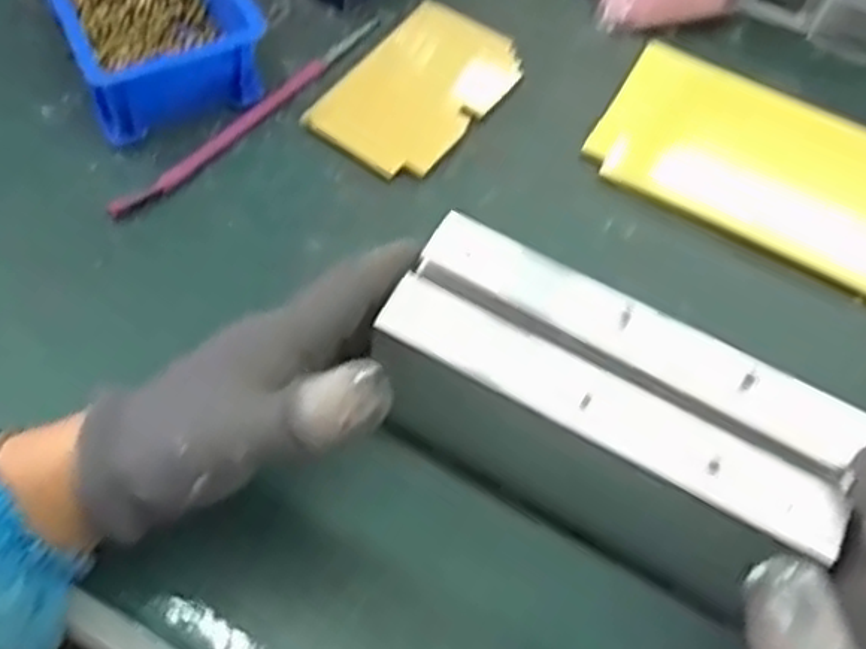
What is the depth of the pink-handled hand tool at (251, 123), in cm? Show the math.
Edge pixels: (109, 216), (380, 24)
Physical size across the line of sight ≈ 18.2 cm
Size in the image = √((380 - 109)² + (216 - 24)²) = 332 px
Focal length ≈ 910 px
Distance = focal length · physical size / size in the image = 910 · 18.2 / 332 = 49.9 cm
